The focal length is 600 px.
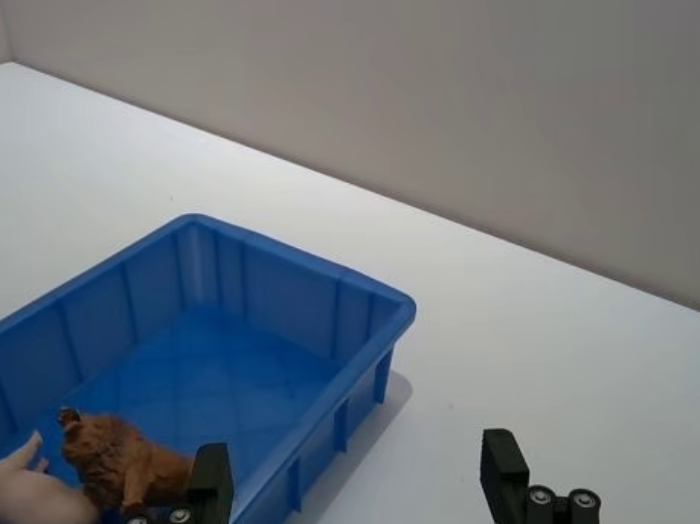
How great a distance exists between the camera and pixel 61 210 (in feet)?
1.804

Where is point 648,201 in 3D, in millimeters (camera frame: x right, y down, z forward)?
(242, -48, 492)

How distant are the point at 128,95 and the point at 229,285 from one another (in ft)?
1.539

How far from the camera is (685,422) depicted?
391 mm

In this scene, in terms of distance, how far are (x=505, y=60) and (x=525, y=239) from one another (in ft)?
0.530

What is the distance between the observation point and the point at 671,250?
1.634ft

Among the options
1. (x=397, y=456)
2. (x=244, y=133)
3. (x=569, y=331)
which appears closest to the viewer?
(x=397, y=456)

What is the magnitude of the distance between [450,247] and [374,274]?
8.8 cm

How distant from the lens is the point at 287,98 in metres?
0.646

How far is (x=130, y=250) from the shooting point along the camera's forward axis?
0.378 m

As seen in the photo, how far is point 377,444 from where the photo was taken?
357mm

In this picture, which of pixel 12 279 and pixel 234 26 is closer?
pixel 12 279

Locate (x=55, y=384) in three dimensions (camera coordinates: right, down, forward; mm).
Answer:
(-175, 73, 348)

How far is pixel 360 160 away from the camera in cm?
62.9

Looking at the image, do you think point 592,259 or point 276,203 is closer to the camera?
point 592,259

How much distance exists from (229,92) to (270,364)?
39.5cm

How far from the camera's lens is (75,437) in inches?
10.54

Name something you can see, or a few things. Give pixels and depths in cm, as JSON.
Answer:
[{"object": "lion", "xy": [121, 460], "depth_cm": 26.7}, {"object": "pig", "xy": [14, 497], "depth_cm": 26.8}]
